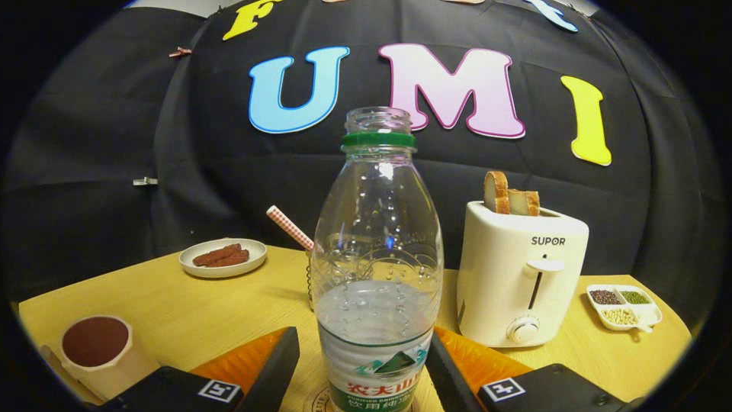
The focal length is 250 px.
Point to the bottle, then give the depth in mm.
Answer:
(377, 281), 89 mm

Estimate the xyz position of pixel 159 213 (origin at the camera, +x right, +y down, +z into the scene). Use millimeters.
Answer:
(-837, 6, 762)

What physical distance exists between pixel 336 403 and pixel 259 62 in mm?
945

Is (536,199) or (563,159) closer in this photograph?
(536,199)

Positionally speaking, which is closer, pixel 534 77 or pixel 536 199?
pixel 536 199

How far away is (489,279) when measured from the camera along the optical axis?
21.6cm

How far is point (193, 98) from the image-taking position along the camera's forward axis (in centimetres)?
74.7

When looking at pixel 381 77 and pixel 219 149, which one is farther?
pixel 219 149

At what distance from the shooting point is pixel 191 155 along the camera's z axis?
77.0 centimetres

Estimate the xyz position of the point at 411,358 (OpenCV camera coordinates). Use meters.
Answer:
(0.021, 0.077, 0.090)

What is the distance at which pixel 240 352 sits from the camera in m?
0.093

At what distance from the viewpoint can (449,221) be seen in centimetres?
54.9

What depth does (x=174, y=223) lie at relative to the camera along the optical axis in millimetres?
797

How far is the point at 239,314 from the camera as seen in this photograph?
28.2 centimetres

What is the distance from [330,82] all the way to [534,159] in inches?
21.89

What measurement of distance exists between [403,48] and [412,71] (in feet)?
0.313

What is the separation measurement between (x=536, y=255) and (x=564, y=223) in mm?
52

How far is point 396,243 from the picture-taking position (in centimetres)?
9.1
